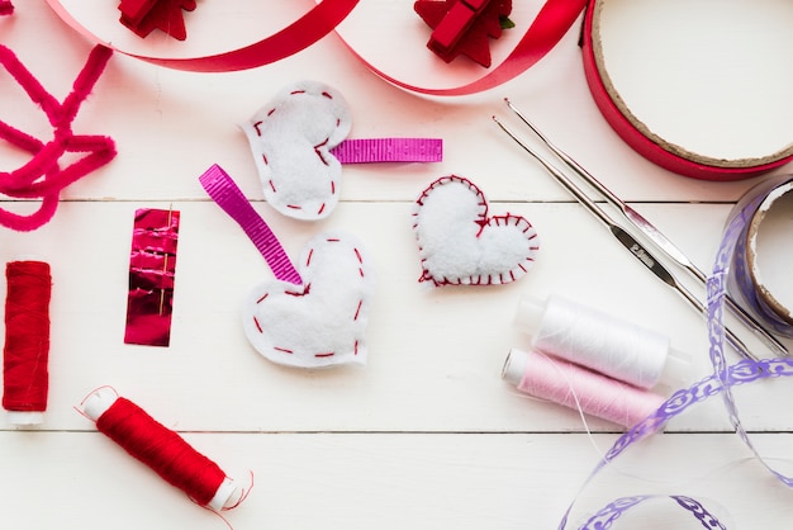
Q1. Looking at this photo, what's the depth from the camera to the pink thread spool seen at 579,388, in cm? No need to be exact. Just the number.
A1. 43

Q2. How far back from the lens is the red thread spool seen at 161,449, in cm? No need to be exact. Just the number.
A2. 43

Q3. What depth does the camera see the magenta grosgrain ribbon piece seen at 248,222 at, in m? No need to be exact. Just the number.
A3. 0.44

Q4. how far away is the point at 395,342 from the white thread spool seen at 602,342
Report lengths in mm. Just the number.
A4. 71

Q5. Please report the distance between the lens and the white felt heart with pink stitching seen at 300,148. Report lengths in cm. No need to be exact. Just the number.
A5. 44

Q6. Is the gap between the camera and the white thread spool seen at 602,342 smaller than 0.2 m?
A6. No

